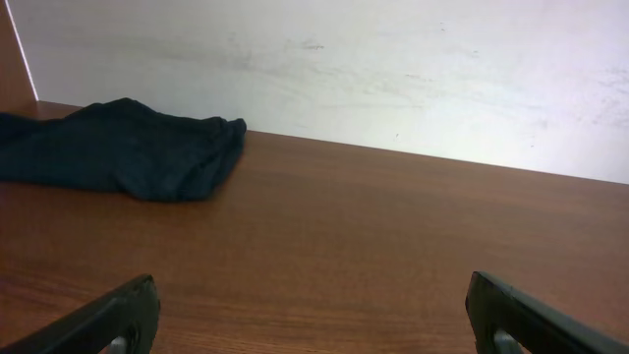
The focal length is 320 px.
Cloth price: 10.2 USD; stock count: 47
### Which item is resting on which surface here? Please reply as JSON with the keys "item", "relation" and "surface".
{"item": "dark fabric", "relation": "on", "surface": "brown wood-grain surface"}

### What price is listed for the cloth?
The listed price is 10.2 USD.

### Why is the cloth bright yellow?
It isn't yellow; it's dark.

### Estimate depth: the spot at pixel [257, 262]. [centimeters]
33.3

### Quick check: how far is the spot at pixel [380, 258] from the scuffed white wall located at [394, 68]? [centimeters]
35.1

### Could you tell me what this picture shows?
A dark piece of crumpled fabric lies at the left on a brown wood-grain surface in front of a pale, scuffed wall, with two dark gripper fingers at the bottom corners.

